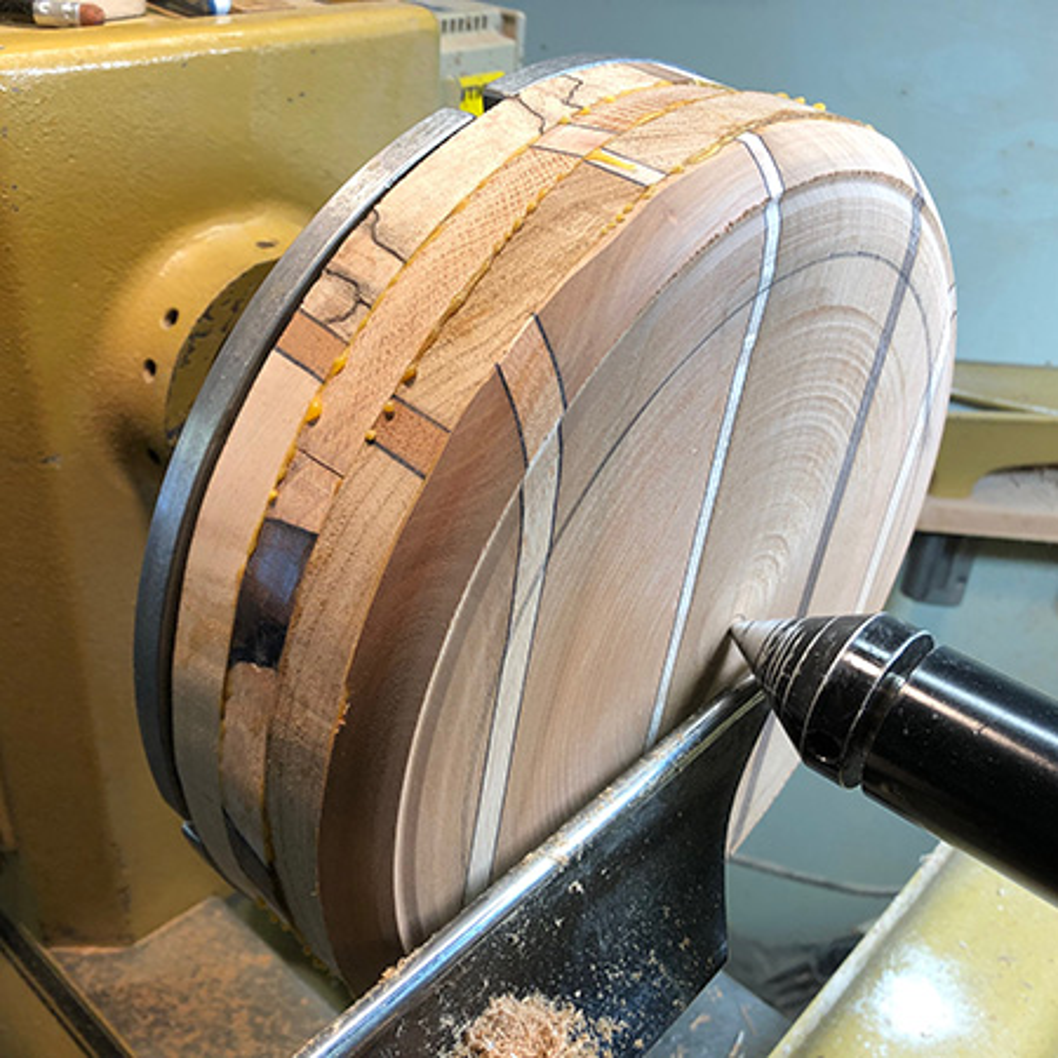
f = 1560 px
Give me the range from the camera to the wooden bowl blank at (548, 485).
44.1 centimetres.

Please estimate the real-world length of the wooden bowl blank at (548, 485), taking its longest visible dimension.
29.0 centimetres.

